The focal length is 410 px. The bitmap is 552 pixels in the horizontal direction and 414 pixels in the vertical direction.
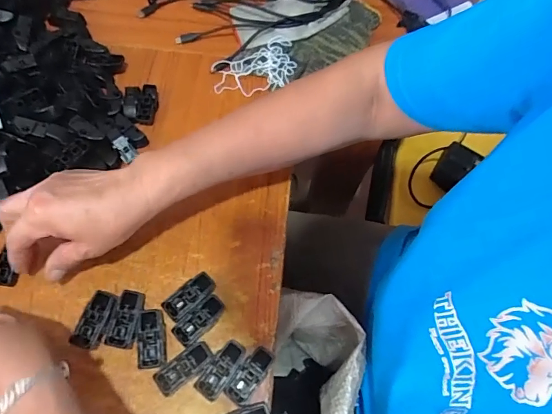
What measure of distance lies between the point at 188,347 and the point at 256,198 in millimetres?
168

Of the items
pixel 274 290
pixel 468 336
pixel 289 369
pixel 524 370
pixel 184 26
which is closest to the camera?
pixel 524 370

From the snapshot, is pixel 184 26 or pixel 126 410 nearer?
pixel 126 410

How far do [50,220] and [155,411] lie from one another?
0.182 meters

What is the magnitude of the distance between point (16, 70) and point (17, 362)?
32.1cm

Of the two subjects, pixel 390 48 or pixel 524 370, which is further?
pixel 390 48

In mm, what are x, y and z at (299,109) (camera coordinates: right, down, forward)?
(20, -86, 366)

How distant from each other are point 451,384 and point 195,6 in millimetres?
535

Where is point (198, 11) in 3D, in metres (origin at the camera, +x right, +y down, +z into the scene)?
(-0.106, -0.267, 0.561)

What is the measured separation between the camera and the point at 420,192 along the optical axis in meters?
0.869

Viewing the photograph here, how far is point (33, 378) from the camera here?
10.26 inches

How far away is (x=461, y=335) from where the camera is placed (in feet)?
0.946

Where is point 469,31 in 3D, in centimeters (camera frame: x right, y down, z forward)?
(13.5, -12.3, 29.6)

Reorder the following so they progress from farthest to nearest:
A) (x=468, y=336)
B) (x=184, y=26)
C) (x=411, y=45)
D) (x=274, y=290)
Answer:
(x=184, y=26), (x=274, y=290), (x=411, y=45), (x=468, y=336)

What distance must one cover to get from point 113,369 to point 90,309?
5.7cm

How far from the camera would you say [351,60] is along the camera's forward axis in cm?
37.3

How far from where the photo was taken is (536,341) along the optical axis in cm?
24.9

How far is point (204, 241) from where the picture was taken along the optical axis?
419 millimetres

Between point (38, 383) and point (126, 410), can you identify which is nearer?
point (38, 383)

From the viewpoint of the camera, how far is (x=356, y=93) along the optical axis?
1.192 feet

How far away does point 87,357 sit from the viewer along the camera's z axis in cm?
36.4

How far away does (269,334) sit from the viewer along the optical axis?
0.385m

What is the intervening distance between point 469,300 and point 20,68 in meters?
0.483
